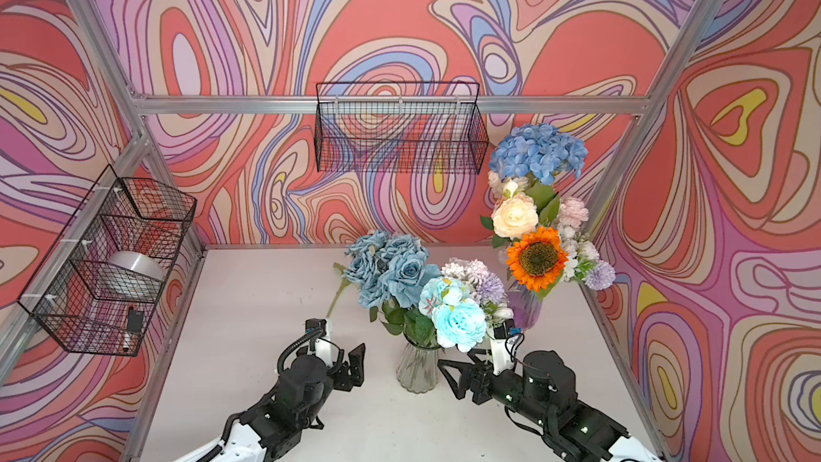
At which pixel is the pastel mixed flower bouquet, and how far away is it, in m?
(583, 263), 0.792 m
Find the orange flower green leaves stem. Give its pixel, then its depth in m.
(537, 260), 0.680 m
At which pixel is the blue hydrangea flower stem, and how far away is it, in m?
(543, 152), 0.752 m
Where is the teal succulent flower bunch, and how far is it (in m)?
(387, 271), 0.669 m
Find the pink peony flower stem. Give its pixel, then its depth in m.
(572, 213), 0.858 m
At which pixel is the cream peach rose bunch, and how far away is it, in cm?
(521, 207), 72.6 cm
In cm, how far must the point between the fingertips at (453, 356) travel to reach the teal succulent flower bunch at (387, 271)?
23.1
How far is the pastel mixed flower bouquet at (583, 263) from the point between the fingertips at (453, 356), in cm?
32.4
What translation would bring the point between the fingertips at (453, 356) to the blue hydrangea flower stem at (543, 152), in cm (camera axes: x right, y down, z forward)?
16.8, -39.2, -1.2
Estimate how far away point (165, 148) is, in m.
1.01
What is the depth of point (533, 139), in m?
0.78
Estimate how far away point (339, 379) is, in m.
0.72
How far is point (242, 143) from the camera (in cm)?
101.8
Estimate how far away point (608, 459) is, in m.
0.53
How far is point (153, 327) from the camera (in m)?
1.02
